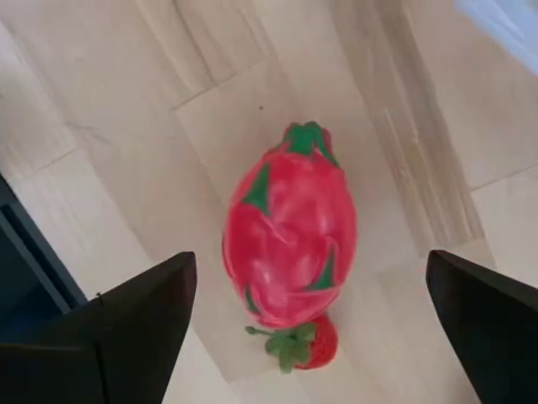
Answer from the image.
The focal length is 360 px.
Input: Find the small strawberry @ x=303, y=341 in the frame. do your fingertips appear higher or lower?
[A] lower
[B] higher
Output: B
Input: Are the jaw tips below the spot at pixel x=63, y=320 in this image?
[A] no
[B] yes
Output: A
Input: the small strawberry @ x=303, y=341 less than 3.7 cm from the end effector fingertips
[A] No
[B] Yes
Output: A
